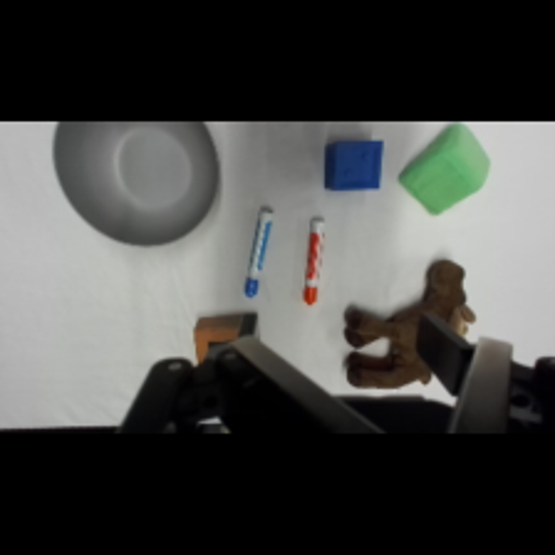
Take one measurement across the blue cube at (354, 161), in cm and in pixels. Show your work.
Actual size ≈ 5.4 cm
Edges: (354, 142), (354, 189)
Apparent size = 189 - 142 = 47 px
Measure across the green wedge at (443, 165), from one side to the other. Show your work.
Actual size ≈ 8.4 cm
Edges: (427, 148), (472, 194)
Apparent size = sqrt((472 - 427)^2 + (194 - 148)^2) = 64 px
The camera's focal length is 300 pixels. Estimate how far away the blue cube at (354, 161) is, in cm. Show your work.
Distance = focal length * actual size / apparent size = 300 * 5.4 / 47 = 34.5 cm
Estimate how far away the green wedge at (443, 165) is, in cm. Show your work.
Distance = focal length * actual size / apparent size = 300 * 8.4 / 64 = 39.4 cm
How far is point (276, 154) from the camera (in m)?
0.397
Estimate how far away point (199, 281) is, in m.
0.442
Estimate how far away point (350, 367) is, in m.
0.485
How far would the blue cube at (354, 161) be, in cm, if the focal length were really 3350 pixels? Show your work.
Distance = focal length * actual size / apparent size = 3350 * 5.4 / 47 = 384.9 cm
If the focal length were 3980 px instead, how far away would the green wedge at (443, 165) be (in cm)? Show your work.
Distance = focal length * actual size / apparent size = 3980 * 8.4 / 64 = 522.4 cm
